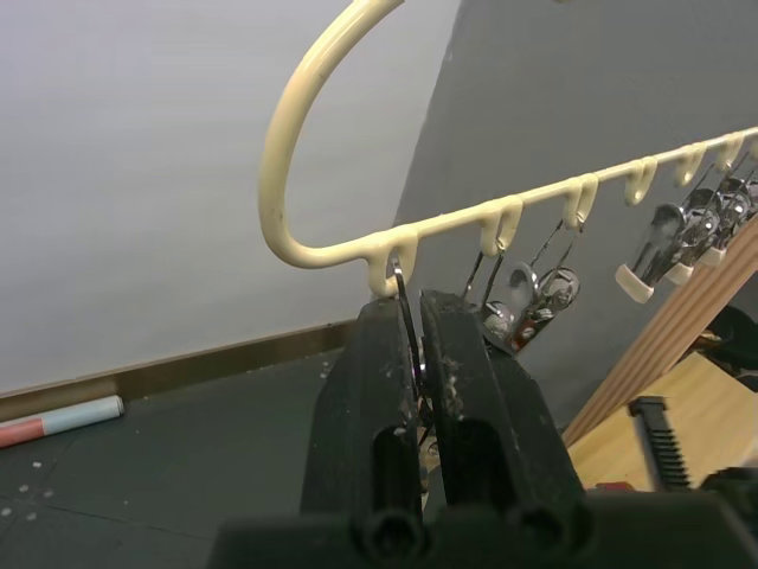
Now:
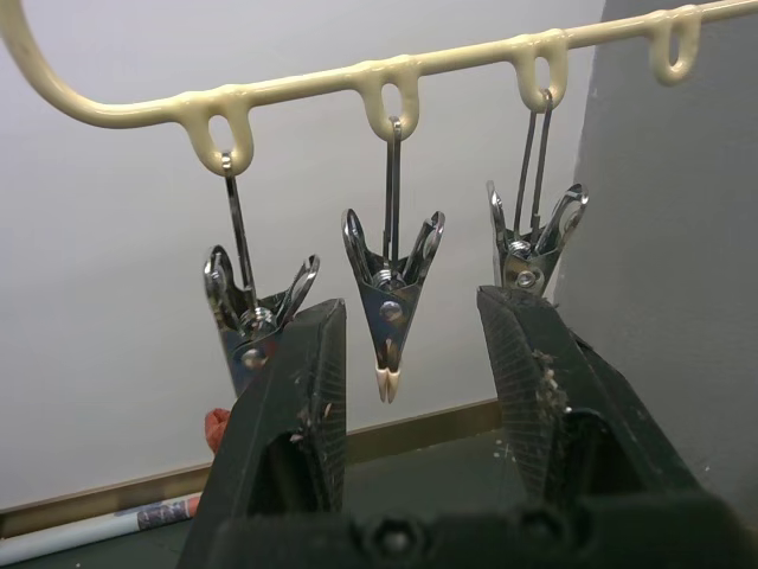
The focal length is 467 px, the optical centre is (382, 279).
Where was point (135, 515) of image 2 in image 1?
out of view
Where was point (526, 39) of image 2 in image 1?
moved
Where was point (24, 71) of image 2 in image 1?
moved
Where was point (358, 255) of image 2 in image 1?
moved
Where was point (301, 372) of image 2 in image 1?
on the gripper
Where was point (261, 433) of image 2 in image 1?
on the gripper
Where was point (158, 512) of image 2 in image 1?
out of view
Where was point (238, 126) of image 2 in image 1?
moved
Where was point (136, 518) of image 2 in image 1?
out of view
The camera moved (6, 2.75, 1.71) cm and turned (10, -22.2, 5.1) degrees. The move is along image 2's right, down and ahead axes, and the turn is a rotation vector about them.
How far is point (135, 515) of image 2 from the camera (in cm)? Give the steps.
Same point in image 1: out of view, so can't triangulate
Depth by eye: about 93.1 cm
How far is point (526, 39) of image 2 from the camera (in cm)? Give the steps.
Same point in image 1: it moved, so can't triangulate
Depth by eye: about 15.0 cm
